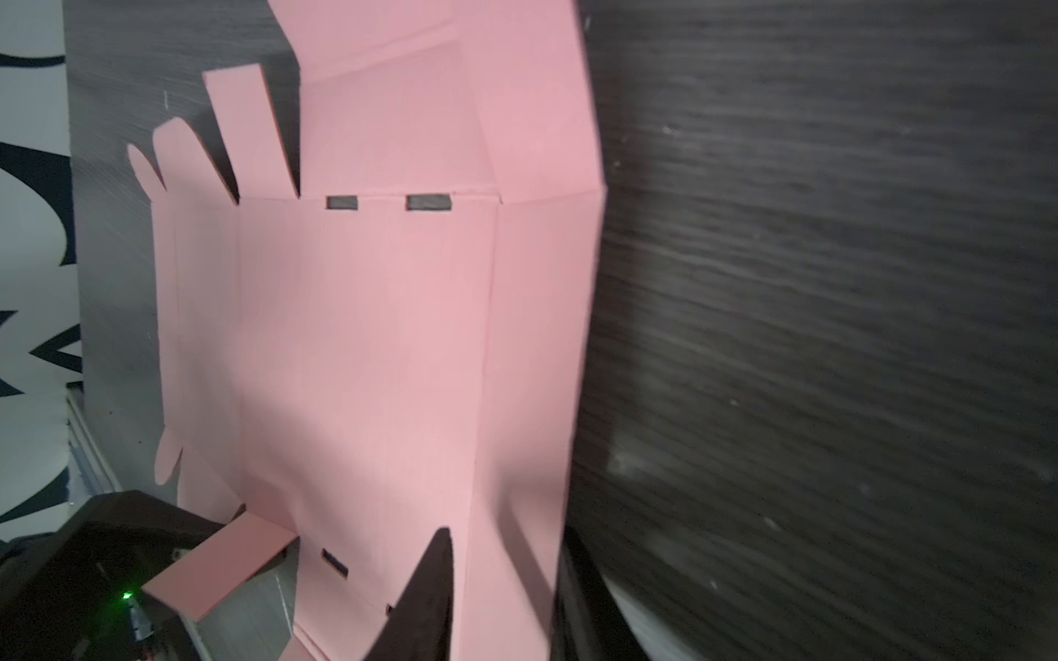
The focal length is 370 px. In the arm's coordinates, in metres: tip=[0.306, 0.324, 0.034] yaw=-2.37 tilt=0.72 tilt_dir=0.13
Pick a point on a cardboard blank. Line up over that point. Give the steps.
Cardboard blank: at (204, 576)
Spot straight below the gripper: (505, 541)
Error right in the image ≈ -0.139 m
Error up in the image ≈ -0.051 m
Image right, in the arm's axes = (cos(yaw), sin(yaw)) = (cos(-2.37), sin(-2.37)) = (-0.717, -0.697)
Image up, in the arm's axes = (-sin(yaw), cos(yaw)) = (0.697, -0.717)
Move = error right × image right + error up × image up = -0.139 × (-0.717, -0.697) + (-0.051) × (0.697, -0.717) = (0.064, 0.133) m
Target = tip + move = (0.306, 0.324) + (0.064, 0.133) = (0.370, 0.457) m
Length of the move = √(0.064² + 0.133²) = 0.148 m
Lined up before moving (within 0.02 m)? 0.148 ≥ 0.02, so no
